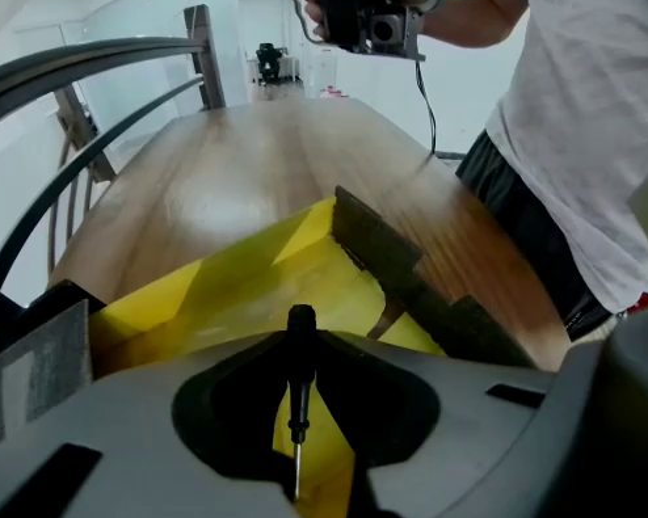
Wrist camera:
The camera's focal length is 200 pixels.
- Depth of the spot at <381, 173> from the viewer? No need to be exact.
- 25 cm.
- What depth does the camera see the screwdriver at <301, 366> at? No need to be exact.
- 10 cm.
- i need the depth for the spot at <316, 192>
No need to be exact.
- 22 cm.
